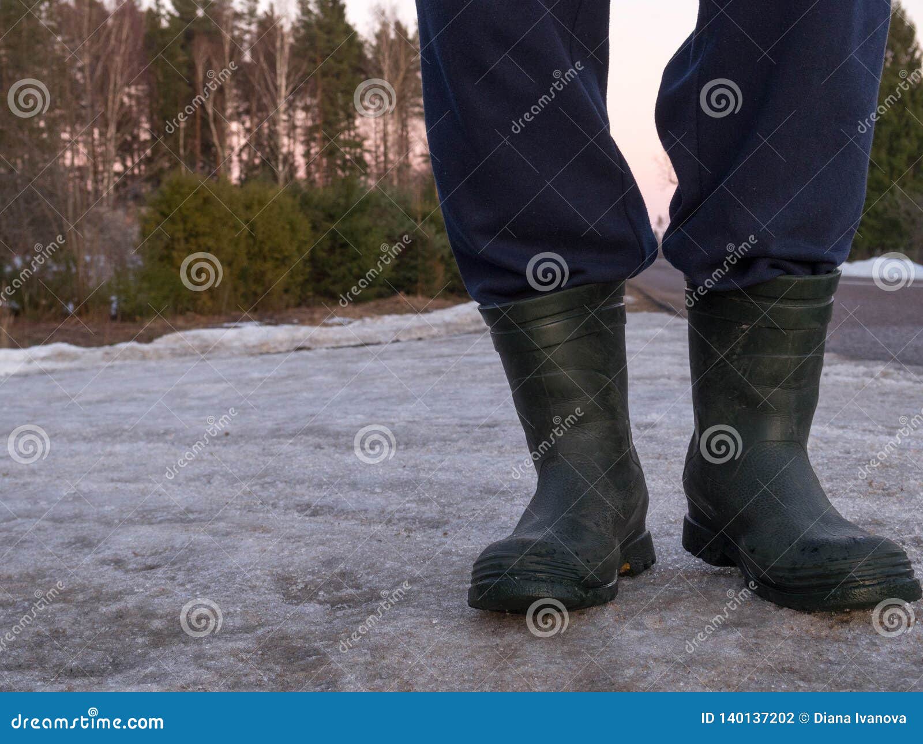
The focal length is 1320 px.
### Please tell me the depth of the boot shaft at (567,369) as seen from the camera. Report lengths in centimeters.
Its depth is about 112.6 centimeters.

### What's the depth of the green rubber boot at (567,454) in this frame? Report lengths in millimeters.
Looks like 1136 millimeters.

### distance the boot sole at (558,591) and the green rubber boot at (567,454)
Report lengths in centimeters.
The distance is about 13.9 centimeters.

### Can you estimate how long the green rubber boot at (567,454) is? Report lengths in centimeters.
That's around 27.4 centimeters.

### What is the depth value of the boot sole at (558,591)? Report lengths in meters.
About 1.044 meters from the camera.

